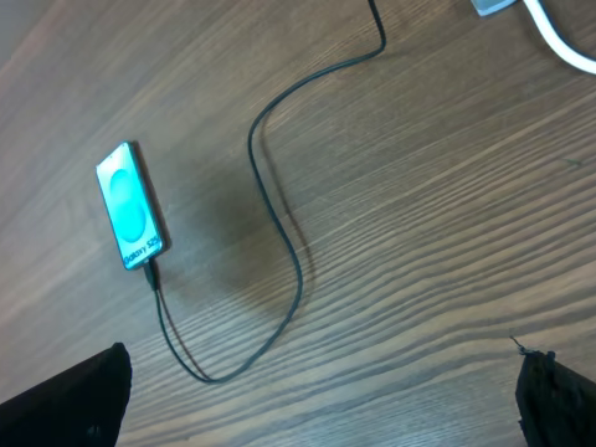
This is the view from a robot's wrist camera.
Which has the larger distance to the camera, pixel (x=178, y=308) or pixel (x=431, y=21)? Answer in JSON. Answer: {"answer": "pixel (x=178, y=308)"}
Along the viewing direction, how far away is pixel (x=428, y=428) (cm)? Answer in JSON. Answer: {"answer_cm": 31.4}
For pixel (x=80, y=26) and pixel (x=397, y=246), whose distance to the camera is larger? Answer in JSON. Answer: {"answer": "pixel (x=80, y=26)"}
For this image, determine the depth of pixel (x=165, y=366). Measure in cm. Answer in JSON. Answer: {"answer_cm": 46.1}
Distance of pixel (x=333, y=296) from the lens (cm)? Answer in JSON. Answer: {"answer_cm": 36.2}
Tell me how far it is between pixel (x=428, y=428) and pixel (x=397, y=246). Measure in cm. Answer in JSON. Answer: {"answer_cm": 14.8}
